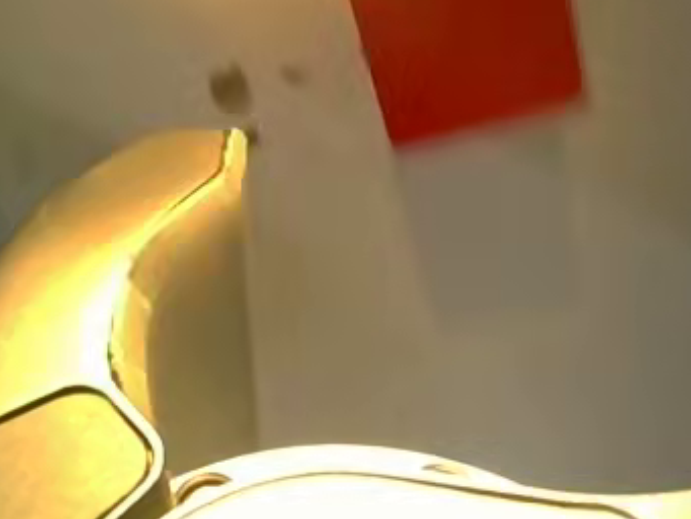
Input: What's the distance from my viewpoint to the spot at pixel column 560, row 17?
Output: approx. 15.2 centimeters
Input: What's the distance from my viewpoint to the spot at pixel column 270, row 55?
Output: approx. 19.5 centimeters
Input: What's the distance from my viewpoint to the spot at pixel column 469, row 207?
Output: approx. 21.6 centimeters
